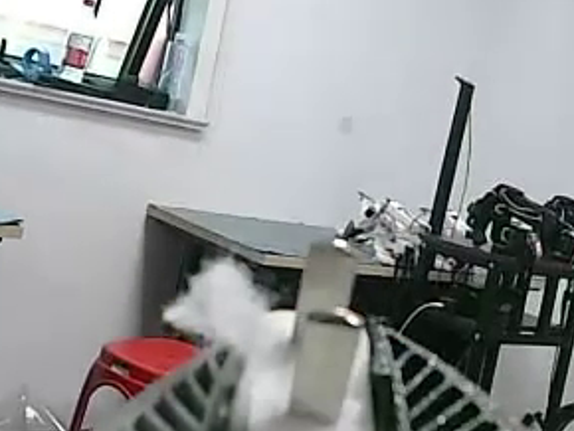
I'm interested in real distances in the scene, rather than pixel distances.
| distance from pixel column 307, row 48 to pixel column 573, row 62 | 70.7 cm |
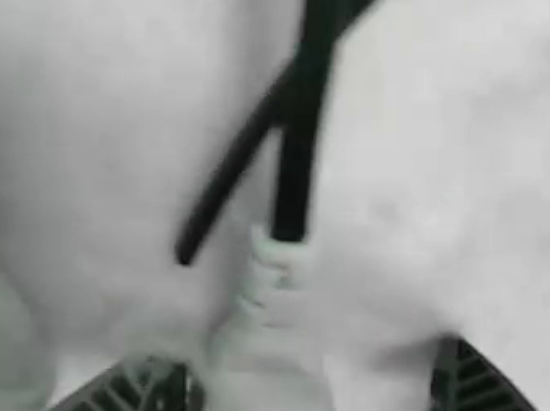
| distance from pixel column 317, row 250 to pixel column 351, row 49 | 3.2 cm |
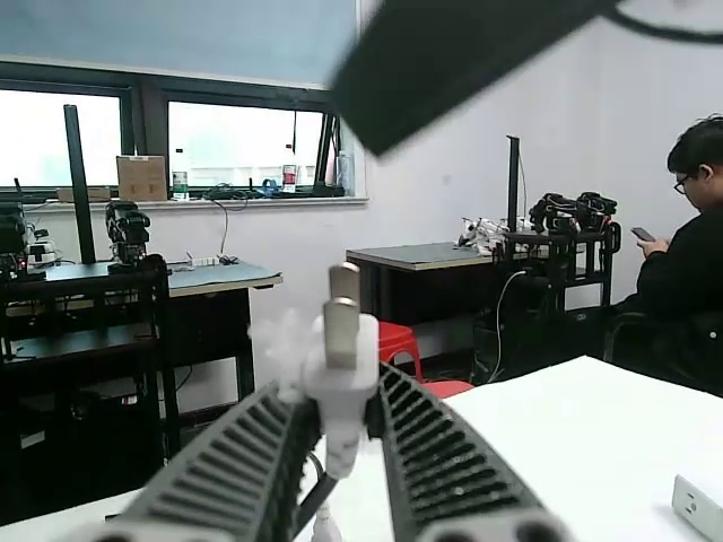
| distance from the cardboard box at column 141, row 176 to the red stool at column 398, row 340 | 89.9 cm |
